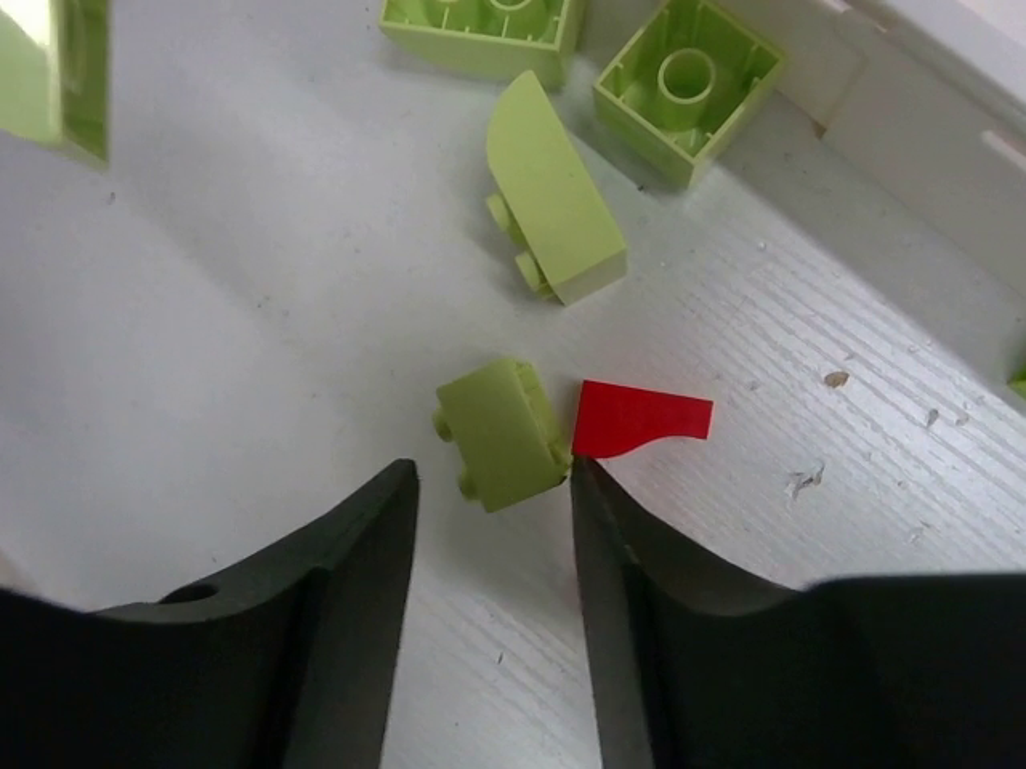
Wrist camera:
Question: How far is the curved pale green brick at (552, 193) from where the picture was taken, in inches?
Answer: about 5.6 inches

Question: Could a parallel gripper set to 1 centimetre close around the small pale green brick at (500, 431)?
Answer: nope

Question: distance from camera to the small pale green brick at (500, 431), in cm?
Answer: about 14.0 centimetres

